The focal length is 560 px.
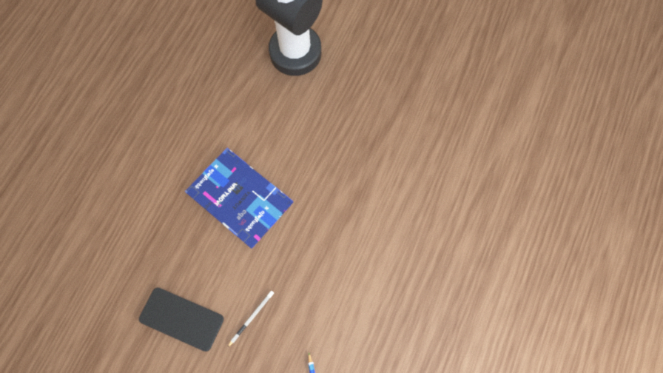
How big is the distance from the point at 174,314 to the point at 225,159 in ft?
1.05

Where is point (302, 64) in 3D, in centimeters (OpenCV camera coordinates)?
(-6.2, -25.8, 118.4)

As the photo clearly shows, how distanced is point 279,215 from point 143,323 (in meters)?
0.32

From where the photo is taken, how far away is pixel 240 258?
108.3cm

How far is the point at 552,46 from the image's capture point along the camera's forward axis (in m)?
1.23

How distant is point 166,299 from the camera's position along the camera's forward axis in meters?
1.05

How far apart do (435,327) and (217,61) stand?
2.359ft

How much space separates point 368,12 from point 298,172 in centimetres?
41.4

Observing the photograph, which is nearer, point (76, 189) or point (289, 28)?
point (289, 28)

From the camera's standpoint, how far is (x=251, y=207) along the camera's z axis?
3.633 ft

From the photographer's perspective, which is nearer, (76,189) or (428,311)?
(428,311)

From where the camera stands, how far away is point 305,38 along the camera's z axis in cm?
114.0

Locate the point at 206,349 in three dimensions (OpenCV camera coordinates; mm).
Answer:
(-227, 297, 1020)

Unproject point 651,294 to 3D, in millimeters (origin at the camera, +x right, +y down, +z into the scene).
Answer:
(599, 202, 1051)

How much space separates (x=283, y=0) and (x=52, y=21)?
0.60 meters

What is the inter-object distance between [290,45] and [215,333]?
58.2 centimetres

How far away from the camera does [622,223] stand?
1096 mm

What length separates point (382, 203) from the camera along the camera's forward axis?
111.6 centimetres

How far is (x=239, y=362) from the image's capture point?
3.347 feet

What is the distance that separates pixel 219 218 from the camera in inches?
43.33
